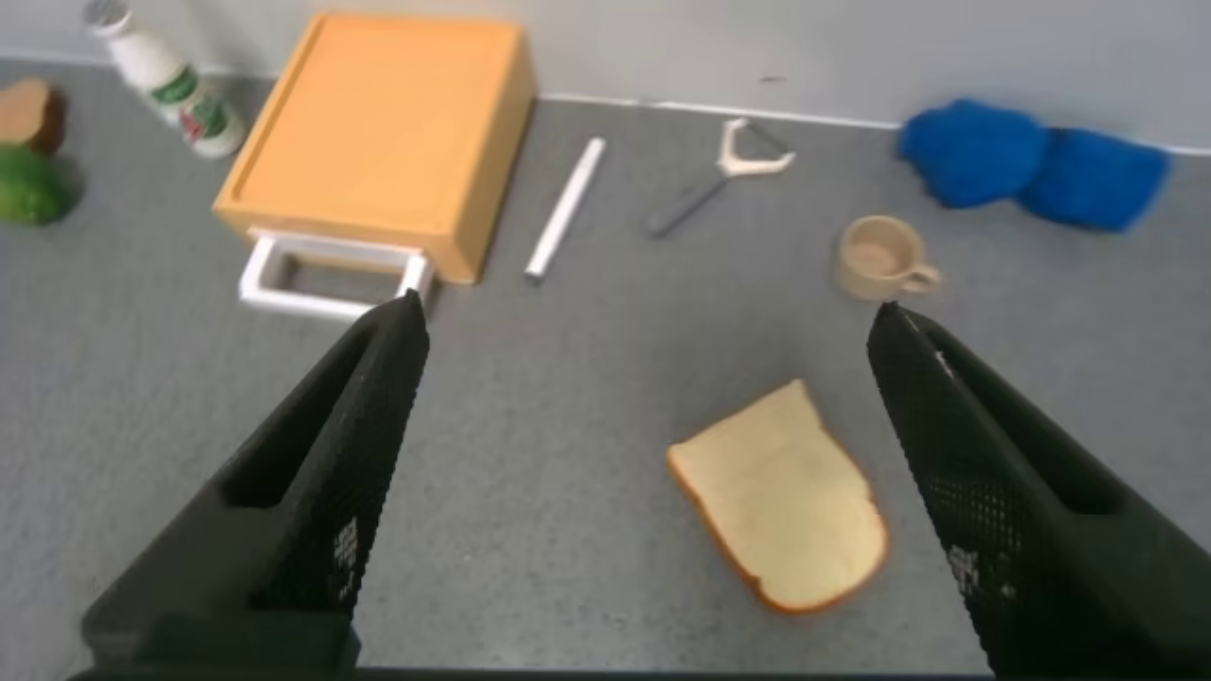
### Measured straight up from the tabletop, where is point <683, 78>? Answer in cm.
3.1

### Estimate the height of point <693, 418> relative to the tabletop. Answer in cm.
0.0

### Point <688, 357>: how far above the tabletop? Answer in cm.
0.0

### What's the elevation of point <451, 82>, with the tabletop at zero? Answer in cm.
7.2

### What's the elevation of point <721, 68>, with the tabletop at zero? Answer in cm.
4.6

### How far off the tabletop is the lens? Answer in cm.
43.7

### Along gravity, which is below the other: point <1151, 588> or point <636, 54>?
point <636, 54>

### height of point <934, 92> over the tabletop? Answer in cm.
3.9

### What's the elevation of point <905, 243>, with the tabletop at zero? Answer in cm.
3.3

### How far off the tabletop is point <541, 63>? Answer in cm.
3.6

